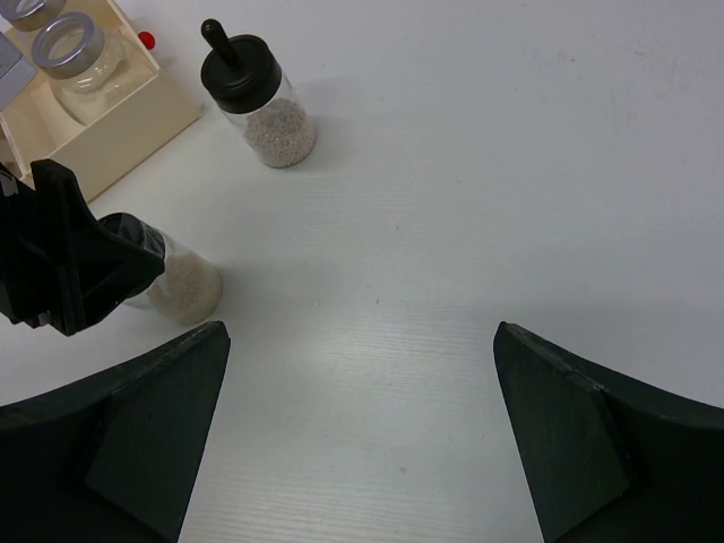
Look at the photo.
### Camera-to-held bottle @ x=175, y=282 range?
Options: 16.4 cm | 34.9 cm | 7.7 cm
34.9 cm

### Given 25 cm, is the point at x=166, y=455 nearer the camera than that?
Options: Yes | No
Yes

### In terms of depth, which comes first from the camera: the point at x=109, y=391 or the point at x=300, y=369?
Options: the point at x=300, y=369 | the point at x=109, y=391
the point at x=109, y=391

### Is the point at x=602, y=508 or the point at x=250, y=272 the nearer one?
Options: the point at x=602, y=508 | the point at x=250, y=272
the point at x=602, y=508

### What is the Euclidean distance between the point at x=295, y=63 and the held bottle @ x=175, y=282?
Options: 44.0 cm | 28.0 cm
28.0 cm

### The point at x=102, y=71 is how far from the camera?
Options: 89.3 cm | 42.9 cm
42.9 cm

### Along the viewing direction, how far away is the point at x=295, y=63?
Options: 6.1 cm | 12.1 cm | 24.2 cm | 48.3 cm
48.3 cm

